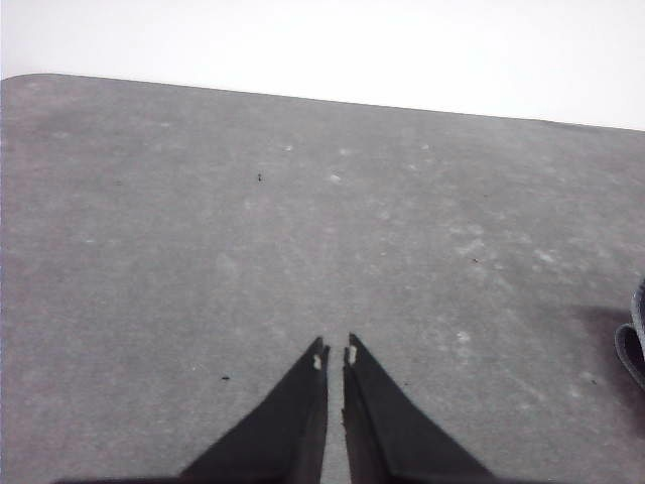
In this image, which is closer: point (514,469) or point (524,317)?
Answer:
Point (514,469).
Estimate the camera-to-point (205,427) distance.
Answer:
0.226 m.
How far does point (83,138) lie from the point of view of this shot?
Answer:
0.482 m.
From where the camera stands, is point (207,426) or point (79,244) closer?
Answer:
Point (207,426).
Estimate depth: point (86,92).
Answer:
0.604 m.
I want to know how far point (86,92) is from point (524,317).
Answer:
0.593 m.
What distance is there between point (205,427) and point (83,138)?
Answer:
0.381 m.
